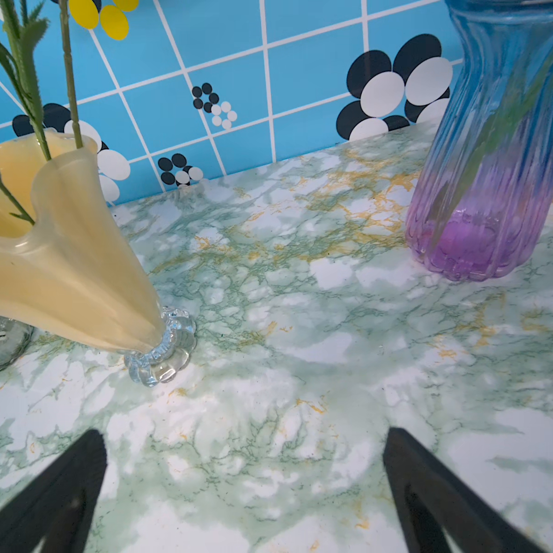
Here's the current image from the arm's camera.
Tell me the gap between the fingertips and the yellow fluted vase at [26, 268]. Tell me briefly.
Answer:
Close to 16.3 cm.
What would it take, sideways and vertically, for the arm to point at the blue-purple vase at [481, 192]? Tell me briefly.
Answer:
19.5 cm right and 2.9 cm up.
How deep is the blue-purple vase at [481, 192] relative to the fingertips, in the gripper's pointing direction? Tell me briefly.
Answer:
Around 18.8 cm forward.
